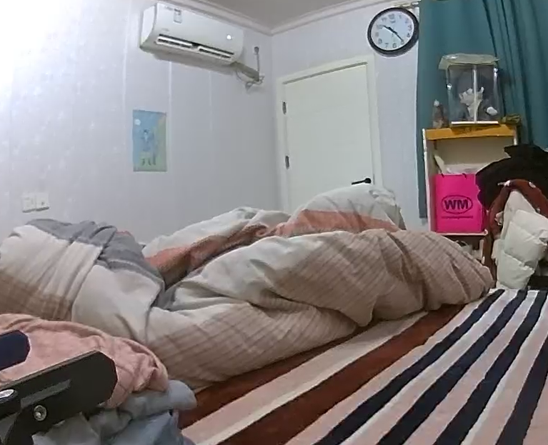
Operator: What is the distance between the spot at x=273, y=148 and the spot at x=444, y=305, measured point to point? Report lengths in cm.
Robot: Roughly 300.0 cm
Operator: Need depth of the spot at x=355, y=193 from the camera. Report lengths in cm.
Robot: Roughly 110.5 cm
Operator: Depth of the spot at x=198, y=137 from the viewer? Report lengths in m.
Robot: Roughly 3.241 m
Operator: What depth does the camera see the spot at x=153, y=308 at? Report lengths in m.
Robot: Roughly 0.705 m
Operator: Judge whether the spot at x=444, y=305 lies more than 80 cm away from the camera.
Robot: Yes
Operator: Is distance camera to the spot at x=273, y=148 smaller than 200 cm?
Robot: No
